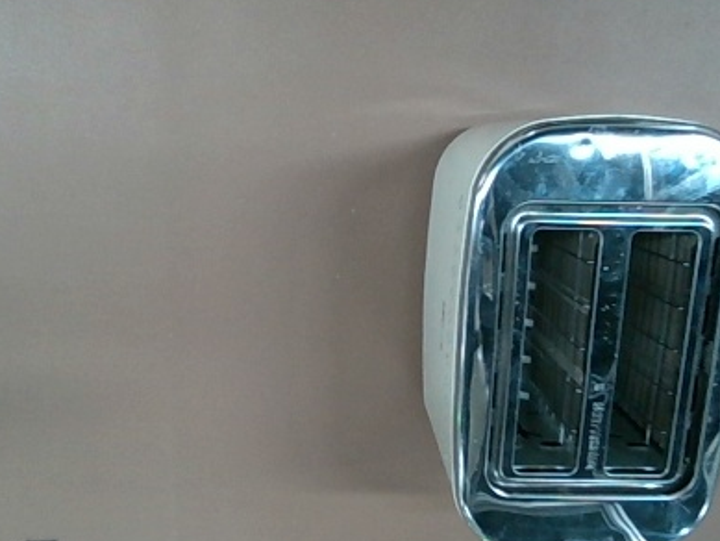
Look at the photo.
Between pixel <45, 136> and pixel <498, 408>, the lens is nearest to pixel <498, 408>.
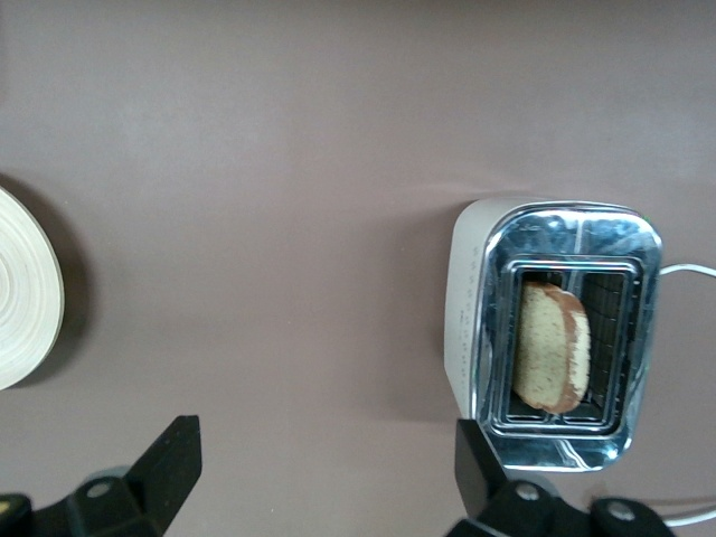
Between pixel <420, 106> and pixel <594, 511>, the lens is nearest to pixel <594, 511>.
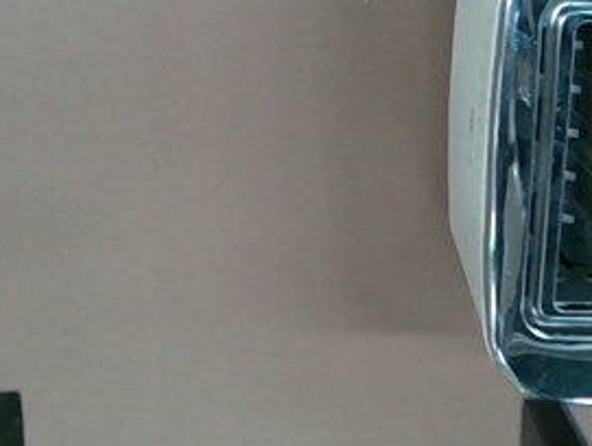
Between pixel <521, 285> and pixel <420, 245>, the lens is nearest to pixel <521, 285>.
